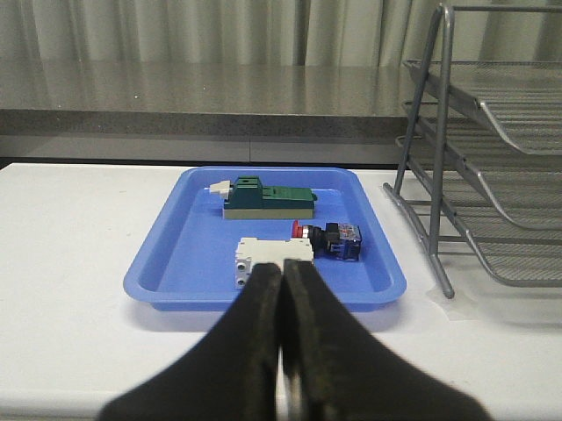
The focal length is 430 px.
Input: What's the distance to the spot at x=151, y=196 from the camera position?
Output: 619 mm
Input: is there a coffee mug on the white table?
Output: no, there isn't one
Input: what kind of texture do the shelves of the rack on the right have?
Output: a fine wire mesh
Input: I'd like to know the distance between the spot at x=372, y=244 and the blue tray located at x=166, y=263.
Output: 220 mm
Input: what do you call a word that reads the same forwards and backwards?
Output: it's called a palindrome.
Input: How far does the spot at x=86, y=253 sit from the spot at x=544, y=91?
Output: 620 mm
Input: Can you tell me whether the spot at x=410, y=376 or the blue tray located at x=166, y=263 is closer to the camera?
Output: the spot at x=410, y=376
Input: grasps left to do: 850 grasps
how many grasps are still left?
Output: there are 850 grasps left to do.
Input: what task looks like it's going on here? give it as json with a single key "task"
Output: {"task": "picking up or placing small objects in a blue tray"}
